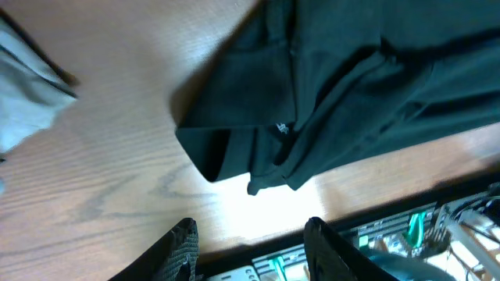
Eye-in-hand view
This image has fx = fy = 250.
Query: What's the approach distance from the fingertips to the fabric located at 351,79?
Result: Approx. 15.7 cm
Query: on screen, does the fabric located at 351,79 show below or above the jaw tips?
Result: Above
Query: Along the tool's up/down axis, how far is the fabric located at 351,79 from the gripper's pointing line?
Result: Up 2.2 cm
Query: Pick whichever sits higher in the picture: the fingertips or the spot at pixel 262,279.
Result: The fingertips
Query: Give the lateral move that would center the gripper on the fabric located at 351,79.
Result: Right 9.0 cm
